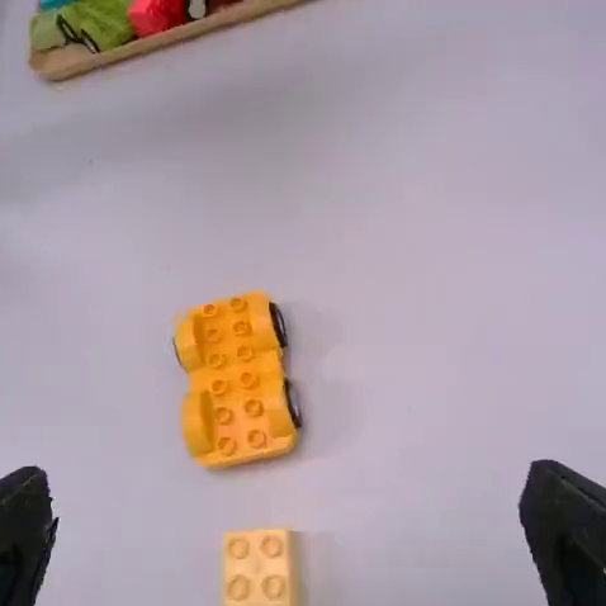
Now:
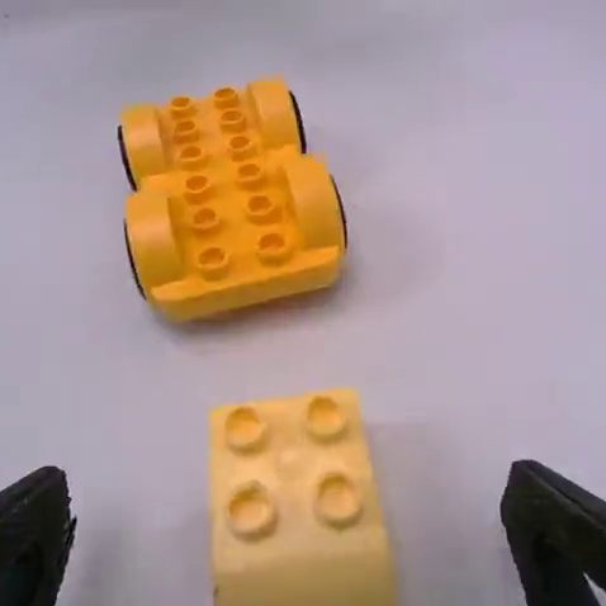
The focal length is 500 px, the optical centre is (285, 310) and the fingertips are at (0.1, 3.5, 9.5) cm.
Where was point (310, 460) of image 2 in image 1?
[264, 565]
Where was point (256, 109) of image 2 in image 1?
[252, 322]
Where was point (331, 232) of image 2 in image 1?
[287, 430]
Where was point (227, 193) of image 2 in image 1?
[235, 392]
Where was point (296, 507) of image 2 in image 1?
[256, 587]
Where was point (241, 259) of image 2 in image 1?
[240, 444]
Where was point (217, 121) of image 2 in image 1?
[230, 330]
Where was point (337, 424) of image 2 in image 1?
[276, 548]
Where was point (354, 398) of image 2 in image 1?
[284, 536]
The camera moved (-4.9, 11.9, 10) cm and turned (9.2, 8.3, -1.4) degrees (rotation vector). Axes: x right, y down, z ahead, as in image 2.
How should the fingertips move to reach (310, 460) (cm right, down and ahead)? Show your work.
Same point in image 1: (264, 565)
Lens distortion: small
Corrected for the turn = (264, 565) rotated by (-9.2, -8.3, 1.4) degrees = (176, 681)
Shift in y = 681 - 460 = 221 px
Pixels from centre = 681 - 310 = 371 px
Depth = (focal length · move down - pixels from centre · move ahead) / shift = (500 · 11.9 - 371 · 10) / 221 = (5950 - 3710) / 221 = 2240 / 221 = 10.1 cm
Right of the camera = (x - centre x) · depth / focal length = (310 - 285) · 10.1 / 500 = 0.5 cm
Down from the camera = (y - centre y) · depth / focal length = (460 - 310) · 10.1 / 500 = 3.0 cm
Offset = (right, down, depth) - fingertips = (0.5, 3.0, 10.1) - (0.1, 3.5, 9.5) = (0.4, -0.5, 0.6) cm
Between the fingers? maybe
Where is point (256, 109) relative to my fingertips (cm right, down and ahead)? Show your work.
Same point in image 1: (252, 322)
Lens distortion: small
Corrected for the turn = (252, 322) rotated by (-9.2, -8.3, 1.4) degrees = (175, 403)
Shift in y = 403 - 109 = 294 px
Pixels from centre = 403 - 310 = 93 px
Depth = (focal length · move down - pixels from centre · move ahead) / shift = (500 · 11.9 - 93 · 10) / 294 = (5950 - 930) / 294 = 5020 / 294 = 17.1 cm
Right of the camera = (x - centre x) · depth / focal length = (256 - 285) · 17.1 / 500 = -1.0 cm
Down from the camera = (y - centre y) · depth / focal length = (109 - 310) · 17.1 / 500 = -6.9 cm
Offset = (right, down, depth) - fingertips = (-1.0, -6.9, 17.1) - (0.1, 3.5, 9.5) = (-1.1, -10.4, 7.6) cm
Between the fingers? no
